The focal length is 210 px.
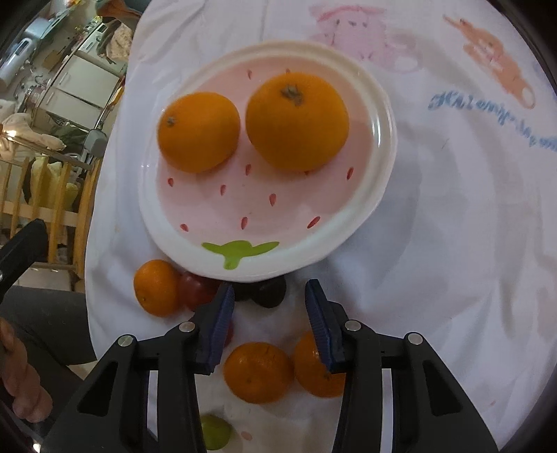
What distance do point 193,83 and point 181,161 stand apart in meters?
0.10

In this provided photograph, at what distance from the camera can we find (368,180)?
105 millimetres

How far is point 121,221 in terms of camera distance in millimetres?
170

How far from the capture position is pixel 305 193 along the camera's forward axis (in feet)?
0.44

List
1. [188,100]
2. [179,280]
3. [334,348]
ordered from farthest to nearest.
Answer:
[179,280] > [188,100] > [334,348]

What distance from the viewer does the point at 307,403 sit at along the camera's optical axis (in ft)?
0.35

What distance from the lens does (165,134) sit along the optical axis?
0.394 ft

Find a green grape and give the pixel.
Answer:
(214, 430)

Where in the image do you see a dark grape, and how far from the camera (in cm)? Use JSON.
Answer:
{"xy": [269, 295], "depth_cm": 12.3}

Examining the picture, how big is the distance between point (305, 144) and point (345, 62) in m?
0.09

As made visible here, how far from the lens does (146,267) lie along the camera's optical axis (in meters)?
0.14

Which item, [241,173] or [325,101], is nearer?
[325,101]

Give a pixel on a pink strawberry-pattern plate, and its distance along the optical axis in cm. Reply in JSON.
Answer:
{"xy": [385, 146], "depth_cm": 10.1}

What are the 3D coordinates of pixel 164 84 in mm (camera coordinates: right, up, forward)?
(-126, 176, 187)

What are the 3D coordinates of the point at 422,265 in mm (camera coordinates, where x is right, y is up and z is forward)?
(84, -19, 96)

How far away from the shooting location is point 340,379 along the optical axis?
8.3 cm

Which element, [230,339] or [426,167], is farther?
[230,339]

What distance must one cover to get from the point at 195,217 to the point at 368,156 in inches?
4.98

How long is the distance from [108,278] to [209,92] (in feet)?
0.64

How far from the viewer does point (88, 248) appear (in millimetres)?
196
